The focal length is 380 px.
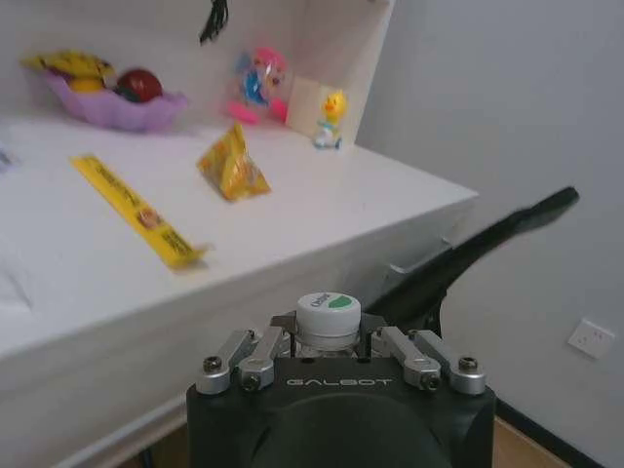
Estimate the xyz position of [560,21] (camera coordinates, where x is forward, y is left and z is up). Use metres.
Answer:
(1.016, -0.677, 0.578)

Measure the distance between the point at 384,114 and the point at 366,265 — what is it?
104.1cm

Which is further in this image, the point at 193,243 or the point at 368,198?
the point at 368,198

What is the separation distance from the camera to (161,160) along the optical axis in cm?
51.4

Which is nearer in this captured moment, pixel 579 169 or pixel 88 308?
pixel 88 308

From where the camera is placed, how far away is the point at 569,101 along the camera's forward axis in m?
1.036

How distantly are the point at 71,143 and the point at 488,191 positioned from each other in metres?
1.142

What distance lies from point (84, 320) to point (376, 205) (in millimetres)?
406

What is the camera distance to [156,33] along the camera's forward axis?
722 mm

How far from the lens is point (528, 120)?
1.104 meters

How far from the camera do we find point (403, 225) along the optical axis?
1.704ft

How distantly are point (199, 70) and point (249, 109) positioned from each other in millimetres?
132

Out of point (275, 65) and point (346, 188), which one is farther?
point (275, 65)

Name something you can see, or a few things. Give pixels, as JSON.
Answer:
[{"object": "white-capped bottle", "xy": [329, 317]}]

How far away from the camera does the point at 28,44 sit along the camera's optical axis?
1.937ft

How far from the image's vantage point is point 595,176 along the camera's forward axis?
3.389 feet

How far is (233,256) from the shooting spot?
0.329 meters

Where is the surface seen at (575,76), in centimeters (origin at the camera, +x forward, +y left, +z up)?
(101.6, -72.0, 43.2)
